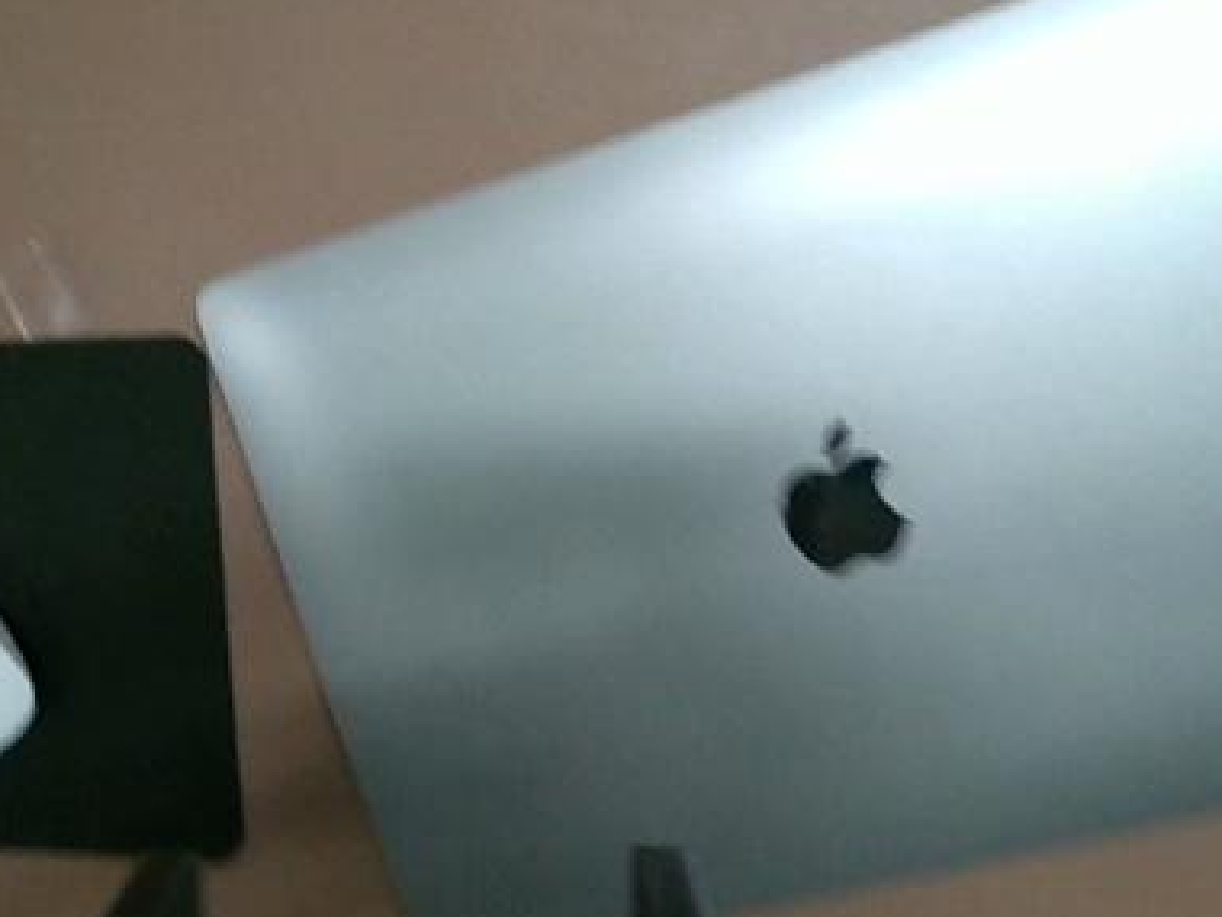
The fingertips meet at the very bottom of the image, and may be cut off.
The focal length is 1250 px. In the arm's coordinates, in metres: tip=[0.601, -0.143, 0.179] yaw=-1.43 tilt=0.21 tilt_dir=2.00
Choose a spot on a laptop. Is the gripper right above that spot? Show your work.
Laptop: at (873, 458)
Spot straight below the gripper: (589, 570)
Gap right in the picture ≈ 0.074 m
Gap up in the picture ≈ 0.032 m
Picture right, in the arm's axes = (cos(yaw), sin(yaw)) = (cos(-1.43), sin(-1.43)) = (0.140, -0.990)
Picture up, in the arm's axes = (-sin(yaw), cos(yaw)) = (0.990, 0.140)
Move = gap right × picture right + gap up × picture up = 0.074 × (0.140, -0.990) + 0.032 × (0.990, 0.140) = (0.042, -0.069) m
Target = tip + move = (0.601, -0.143) + (0.042, -0.069) = (0.643, -0.212) m
Length of the move = √(0.042² + (-0.069)²) = 0.081 m
Lined up (within 0.02 m)? 0.081 ≥ 0.02, so no
